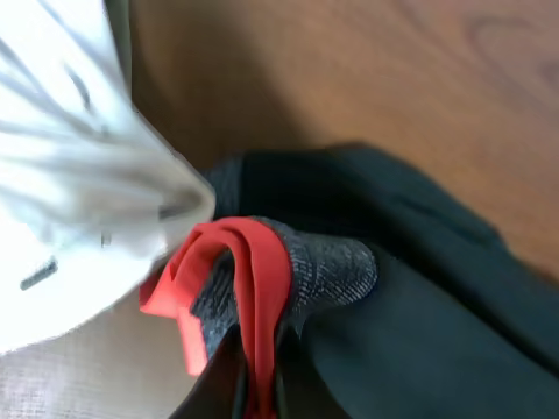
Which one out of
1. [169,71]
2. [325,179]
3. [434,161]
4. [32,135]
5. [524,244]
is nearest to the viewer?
[32,135]

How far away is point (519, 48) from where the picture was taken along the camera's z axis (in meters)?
0.377

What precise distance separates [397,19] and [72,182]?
29.6 centimetres

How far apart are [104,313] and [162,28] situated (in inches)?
7.25

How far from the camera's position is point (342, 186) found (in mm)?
280

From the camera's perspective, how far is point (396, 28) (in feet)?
1.046

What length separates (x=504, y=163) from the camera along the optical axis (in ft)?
1.178

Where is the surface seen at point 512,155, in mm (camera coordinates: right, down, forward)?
(216, -50, 364)

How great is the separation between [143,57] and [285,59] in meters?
0.101

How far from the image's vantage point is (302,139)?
0.911 ft

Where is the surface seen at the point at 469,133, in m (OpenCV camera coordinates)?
(0.167, -0.067, 0.344)

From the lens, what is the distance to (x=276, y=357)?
75 mm

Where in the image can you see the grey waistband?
(326, 274)

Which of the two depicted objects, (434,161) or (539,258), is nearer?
(434,161)

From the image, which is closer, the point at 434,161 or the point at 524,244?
the point at 434,161

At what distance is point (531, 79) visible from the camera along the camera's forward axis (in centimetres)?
38.1

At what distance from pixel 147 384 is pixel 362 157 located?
0.217 metres

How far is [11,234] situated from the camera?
12.0 centimetres
